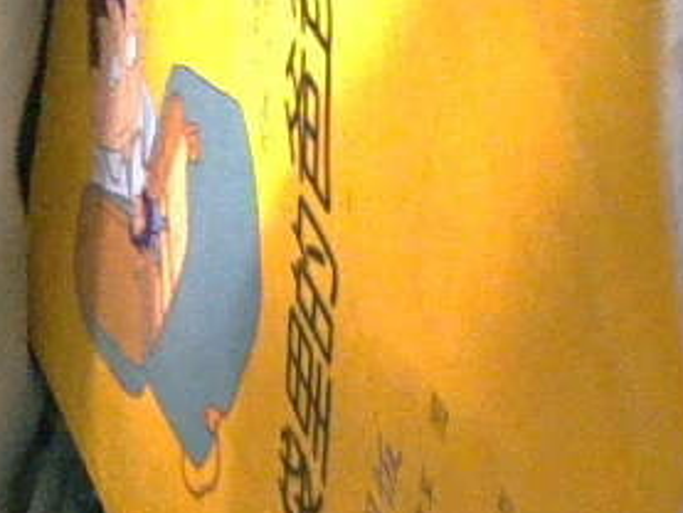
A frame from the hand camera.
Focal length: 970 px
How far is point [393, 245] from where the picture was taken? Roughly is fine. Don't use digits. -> Nine centimetres
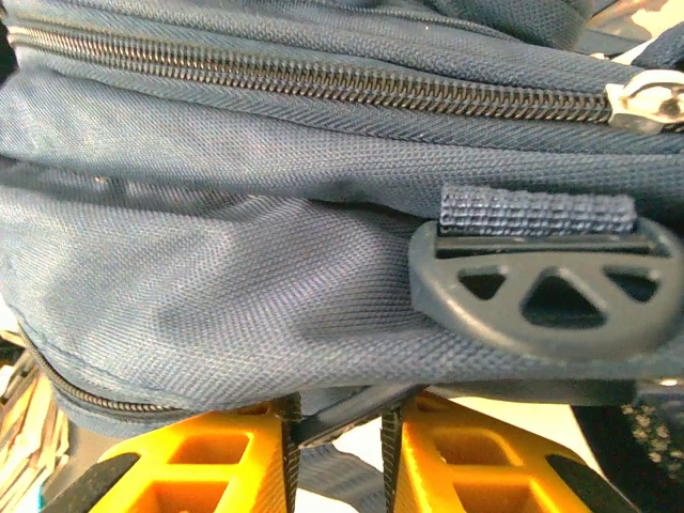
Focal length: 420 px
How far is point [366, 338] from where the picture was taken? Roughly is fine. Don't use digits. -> Seven centimetres
